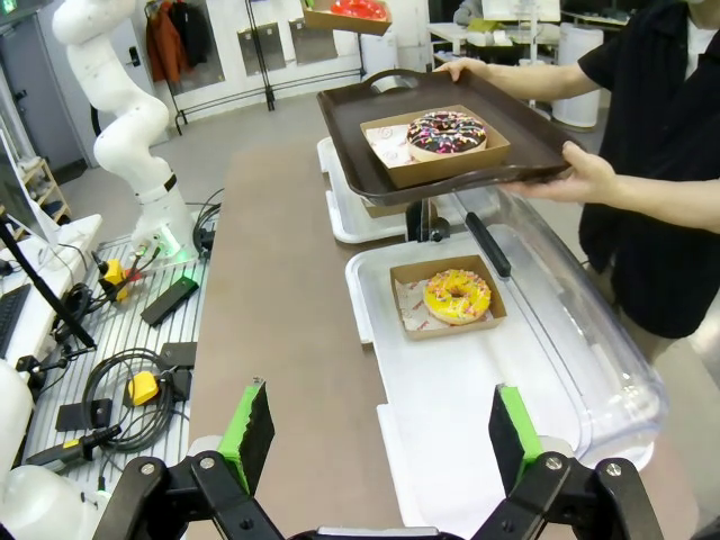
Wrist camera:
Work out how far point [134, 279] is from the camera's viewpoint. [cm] 93.4
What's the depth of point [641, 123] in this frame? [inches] 18.5
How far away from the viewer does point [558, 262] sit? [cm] 39.0
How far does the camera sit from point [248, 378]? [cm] 54.7
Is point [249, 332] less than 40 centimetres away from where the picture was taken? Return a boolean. false
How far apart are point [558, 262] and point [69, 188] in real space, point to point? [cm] 455.2
